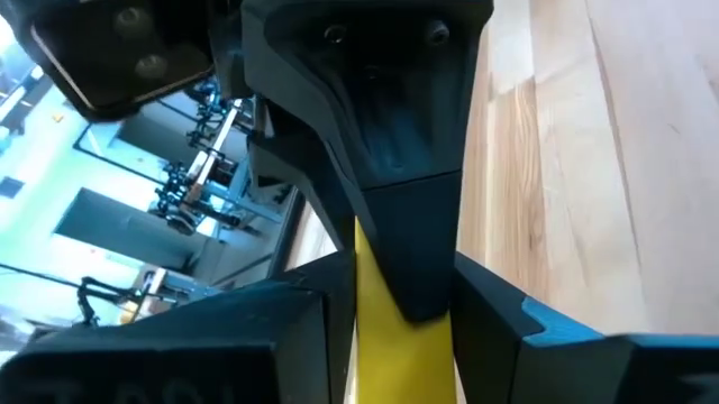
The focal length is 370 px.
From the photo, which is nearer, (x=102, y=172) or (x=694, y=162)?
(x=694, y=162)

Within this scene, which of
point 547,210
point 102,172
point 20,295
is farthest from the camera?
point 102,172

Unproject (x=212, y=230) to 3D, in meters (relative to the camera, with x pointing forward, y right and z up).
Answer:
(4.640, -1.920, -0.318)

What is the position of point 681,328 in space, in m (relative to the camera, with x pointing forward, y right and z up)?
(0.149, 0.132, -0.051)

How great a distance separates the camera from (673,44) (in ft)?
0.666

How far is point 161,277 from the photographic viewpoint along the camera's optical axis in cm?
283.7

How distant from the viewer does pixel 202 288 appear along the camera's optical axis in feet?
10.210

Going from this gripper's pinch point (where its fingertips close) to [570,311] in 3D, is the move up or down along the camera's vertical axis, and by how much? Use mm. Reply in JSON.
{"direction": "down", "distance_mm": 36}

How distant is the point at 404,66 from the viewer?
3.60 inches

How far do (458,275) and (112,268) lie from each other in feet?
15.130

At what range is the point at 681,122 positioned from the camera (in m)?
0.182

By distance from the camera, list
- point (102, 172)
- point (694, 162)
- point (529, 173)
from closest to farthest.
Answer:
point (694, 162)
point (529, 173)
point (102, 172)

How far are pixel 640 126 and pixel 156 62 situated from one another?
0.233m

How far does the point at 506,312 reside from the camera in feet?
0.219

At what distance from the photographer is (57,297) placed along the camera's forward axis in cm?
340.5

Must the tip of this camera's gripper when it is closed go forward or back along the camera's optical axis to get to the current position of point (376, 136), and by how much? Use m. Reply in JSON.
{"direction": "back", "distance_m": 0.018}

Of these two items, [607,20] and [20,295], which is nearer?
[607,20]

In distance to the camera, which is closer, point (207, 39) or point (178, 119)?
point (207, 39)

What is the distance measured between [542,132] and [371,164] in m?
0.210

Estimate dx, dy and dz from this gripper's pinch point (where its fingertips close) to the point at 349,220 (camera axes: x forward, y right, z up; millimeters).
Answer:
(20, -15, 14)

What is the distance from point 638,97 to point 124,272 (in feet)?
15.141

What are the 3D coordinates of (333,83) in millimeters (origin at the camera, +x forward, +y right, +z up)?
(89, -7, 30)

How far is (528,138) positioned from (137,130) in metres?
4.456

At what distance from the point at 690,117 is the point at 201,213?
172.11 inches

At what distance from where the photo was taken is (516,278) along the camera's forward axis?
0.223m

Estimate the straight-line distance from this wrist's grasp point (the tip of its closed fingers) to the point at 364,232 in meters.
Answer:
0.021

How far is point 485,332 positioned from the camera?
0.228 ft
